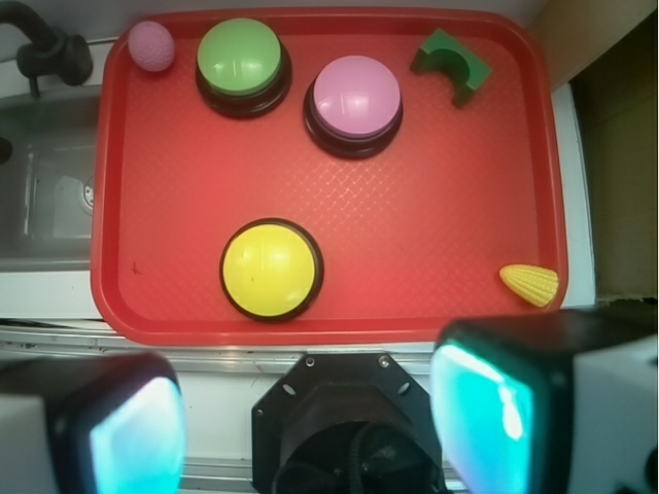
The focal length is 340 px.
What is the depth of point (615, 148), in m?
0.279
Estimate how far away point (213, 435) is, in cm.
29.4
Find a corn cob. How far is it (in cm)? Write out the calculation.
Pixel: (529, 285)
Endpoints: (499, 273), (556, 292)
Size in pixels = sqrt((556 - 499)**2 + (292 - 273)**2) = 60 px
True size ~ 4.9 cm
Distance = focal length * true size / size in pixels = 340 * 4.9 / 60 = 27.8 cm
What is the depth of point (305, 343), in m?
0.286
